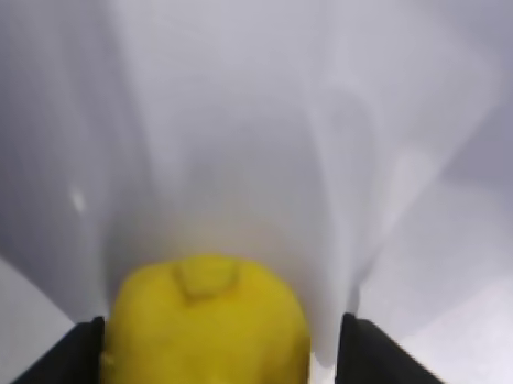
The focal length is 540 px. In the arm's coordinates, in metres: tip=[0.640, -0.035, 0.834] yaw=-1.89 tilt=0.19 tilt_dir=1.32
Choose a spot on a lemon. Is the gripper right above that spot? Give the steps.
Lemon: at (205, 360)
Going straight down, the gripper lands at: (218, 357)
Offset right in the picture ≈ 0.001 m
Offset up in the picture ≈ 0.011 m
Picture right, in the arm's axes = (cos(yaw), sin(yaw)) = (cos(-1.89), sin(-1.89)) = (-0.314, -0.949)
Picture up, in the arm's axes = (-sin(yaw), cos(yaw)) = (0.949, -0.314)
Move = offset right × picture right + offset up × picture up = 0.001 × (-0.314, -0.949) + 0.011 × (0.949, -0.314) = (0.010, -0.004) m
Target = tip + move = (0.640, -0.035) + (0.010, -0.004) = (0.650, -0.039) m
Distance to move = √(0.010² + (-0.004)²) = 0.011 m
Lined up (within 0.02 m)? 0.011 < 0.02, so yes
